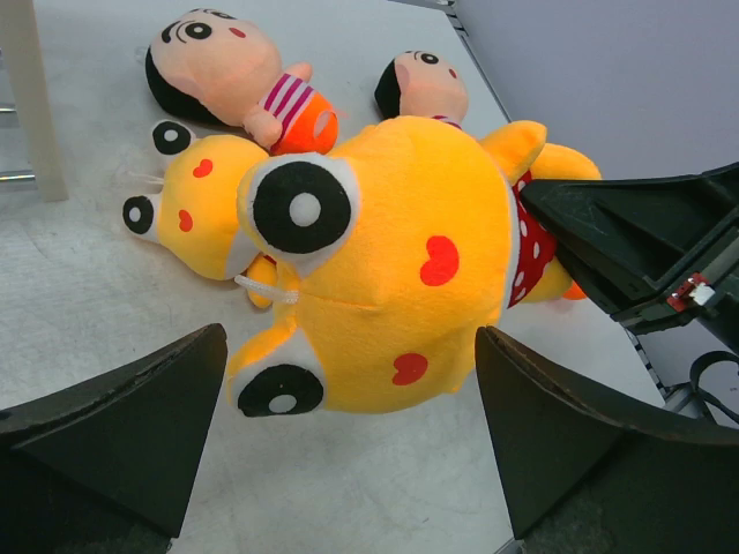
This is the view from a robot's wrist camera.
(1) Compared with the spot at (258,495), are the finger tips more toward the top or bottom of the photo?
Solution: The finger tips are nearer the top of the photo than the spot at (258,495).
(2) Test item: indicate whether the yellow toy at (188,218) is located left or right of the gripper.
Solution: Left, I think.
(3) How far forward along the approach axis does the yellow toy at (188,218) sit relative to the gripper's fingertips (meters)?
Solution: 0.158 meters more.
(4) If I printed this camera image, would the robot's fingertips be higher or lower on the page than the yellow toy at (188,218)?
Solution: In the camera image, the robot's fingertips appear lower than the yellow toy at (188,218).
